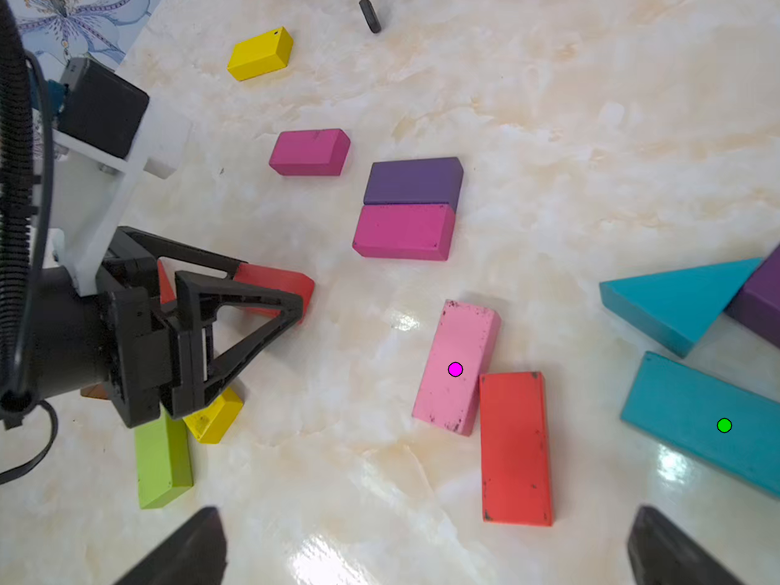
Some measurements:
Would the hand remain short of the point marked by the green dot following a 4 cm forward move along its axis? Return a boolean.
True
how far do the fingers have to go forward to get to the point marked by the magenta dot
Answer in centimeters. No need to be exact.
11 cm forward.
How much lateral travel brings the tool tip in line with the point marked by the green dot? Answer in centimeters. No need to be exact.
For the point marked by the green dot: 11 cm to the right.
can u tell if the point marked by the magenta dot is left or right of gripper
The point marked by the magenta dot? right.
